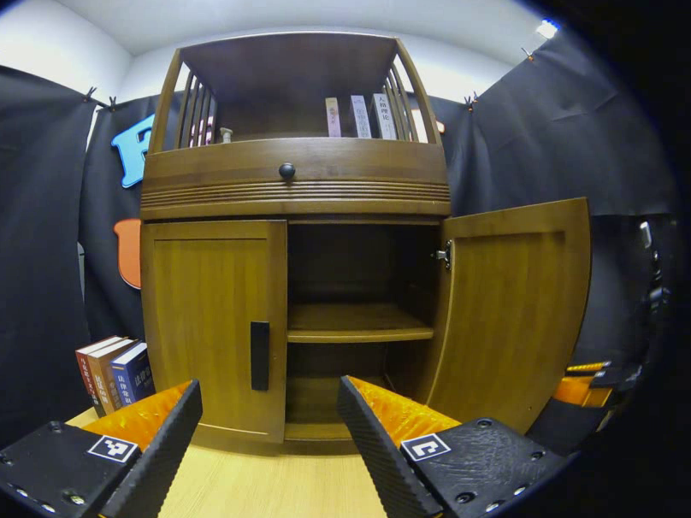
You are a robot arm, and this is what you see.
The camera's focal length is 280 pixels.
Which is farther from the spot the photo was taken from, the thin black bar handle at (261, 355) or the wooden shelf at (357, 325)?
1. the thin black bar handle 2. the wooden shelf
2
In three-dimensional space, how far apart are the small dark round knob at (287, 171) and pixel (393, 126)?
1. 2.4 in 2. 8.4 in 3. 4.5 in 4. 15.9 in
4
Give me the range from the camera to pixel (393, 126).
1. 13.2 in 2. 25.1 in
2
